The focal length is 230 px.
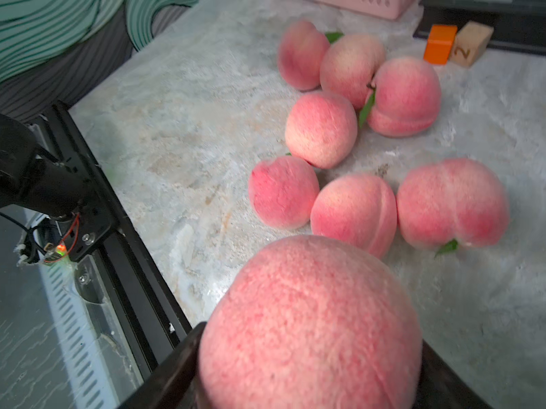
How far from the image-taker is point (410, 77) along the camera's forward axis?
20.3 cm

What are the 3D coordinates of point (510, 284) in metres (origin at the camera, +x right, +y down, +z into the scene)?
(0.204, 0.065, 0.175)

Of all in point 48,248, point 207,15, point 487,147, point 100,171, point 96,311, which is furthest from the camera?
point 207,15

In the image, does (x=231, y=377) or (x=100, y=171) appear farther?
(x=100, y=171)

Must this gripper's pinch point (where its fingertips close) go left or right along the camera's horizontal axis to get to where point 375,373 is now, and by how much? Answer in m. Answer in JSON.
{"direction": "right", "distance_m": 0.018}

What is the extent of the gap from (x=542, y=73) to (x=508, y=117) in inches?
2.78

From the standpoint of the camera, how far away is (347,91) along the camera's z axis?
25.7 centimetres

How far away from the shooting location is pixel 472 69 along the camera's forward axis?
25.7 centimetres

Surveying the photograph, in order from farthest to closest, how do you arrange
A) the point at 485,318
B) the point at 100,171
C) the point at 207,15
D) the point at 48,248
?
the point at 207,15
the point at 100,171
the point at 48,248
the point at 485,318

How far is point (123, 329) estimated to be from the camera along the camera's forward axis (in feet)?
0.926

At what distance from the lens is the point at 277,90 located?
35.3 cm

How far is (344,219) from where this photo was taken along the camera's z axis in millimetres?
173

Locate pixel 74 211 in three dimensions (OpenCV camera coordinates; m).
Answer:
(-0.280, 0.009, 0.363)

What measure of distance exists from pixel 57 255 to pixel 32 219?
8.4 centimetres

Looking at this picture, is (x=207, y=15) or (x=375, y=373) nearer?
(x=375, y=373)

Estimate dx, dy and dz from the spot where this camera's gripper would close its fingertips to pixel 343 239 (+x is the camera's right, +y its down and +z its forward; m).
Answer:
(0.045, -0.024, 0.080)

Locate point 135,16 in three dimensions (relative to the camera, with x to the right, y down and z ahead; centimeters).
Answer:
(-30.4, -39.5, 55.2)

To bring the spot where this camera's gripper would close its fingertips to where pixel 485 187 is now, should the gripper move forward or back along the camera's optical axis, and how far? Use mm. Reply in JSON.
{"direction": "forward", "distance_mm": 51}

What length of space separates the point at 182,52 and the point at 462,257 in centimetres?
56.0

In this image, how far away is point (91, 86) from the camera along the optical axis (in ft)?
1.896

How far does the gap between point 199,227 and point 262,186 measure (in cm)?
13.3

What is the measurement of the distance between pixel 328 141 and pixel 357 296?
0.559 ft

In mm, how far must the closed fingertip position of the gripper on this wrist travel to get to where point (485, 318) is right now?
189

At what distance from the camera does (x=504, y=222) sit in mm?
147

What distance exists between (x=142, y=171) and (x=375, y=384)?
0.397 metres

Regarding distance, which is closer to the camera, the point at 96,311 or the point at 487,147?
the point at 487,147

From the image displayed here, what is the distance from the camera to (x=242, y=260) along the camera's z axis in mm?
265
